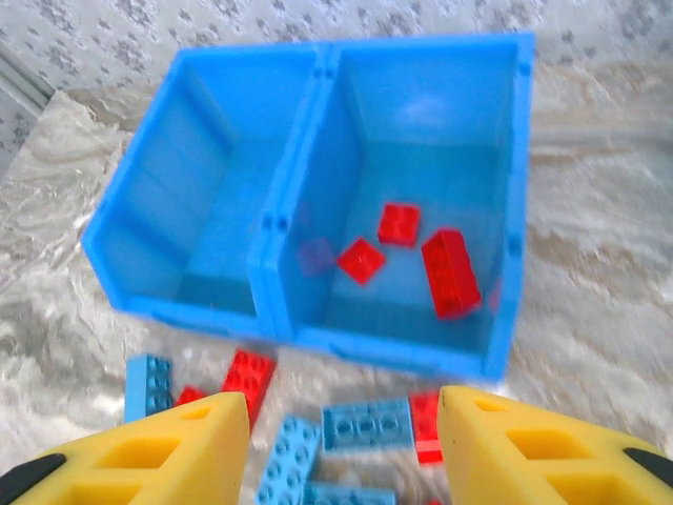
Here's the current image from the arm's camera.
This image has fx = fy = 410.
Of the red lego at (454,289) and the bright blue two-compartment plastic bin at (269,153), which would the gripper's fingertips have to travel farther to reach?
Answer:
the bright blue two-compartment plastic bin
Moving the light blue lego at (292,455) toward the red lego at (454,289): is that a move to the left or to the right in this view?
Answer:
right
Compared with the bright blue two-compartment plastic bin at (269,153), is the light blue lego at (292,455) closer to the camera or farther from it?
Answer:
closer
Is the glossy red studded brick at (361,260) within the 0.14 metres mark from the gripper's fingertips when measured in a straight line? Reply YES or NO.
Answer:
NO
